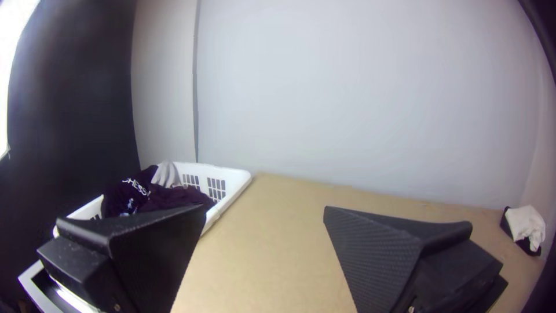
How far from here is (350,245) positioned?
0.079 metres

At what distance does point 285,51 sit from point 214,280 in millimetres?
703

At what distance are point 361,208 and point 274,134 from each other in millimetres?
421

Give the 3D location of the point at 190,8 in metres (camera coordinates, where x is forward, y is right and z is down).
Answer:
(0.704, -0.349, -0.722)

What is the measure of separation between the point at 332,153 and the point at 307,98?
217mm

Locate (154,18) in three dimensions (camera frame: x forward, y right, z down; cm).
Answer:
(79.2, -61.7, -80.0)

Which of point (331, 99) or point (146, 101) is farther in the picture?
point (146, 101)

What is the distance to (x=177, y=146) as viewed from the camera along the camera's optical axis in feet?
3.248

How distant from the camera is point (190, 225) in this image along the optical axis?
8.8 centimetres

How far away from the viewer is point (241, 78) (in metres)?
0.732

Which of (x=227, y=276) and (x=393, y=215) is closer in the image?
(x=227, y=276)

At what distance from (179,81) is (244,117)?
0.403 m

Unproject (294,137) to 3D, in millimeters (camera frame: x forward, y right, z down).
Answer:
(731, 113, -86)

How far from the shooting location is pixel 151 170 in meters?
0.671

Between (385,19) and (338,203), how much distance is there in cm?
63.6

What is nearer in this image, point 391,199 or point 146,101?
point 391,199

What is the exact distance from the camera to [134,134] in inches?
43.89

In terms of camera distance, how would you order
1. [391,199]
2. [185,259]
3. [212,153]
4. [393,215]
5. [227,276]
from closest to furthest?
[185,259] → [227,276] → [393,215] → [391,199] → [212,153]

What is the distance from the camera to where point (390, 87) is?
1.777ft

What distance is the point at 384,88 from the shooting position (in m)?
0.552

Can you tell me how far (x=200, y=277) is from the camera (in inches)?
10.93

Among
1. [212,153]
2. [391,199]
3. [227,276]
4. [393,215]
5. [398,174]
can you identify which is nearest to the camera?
[227,276]

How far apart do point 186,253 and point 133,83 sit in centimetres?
131.6
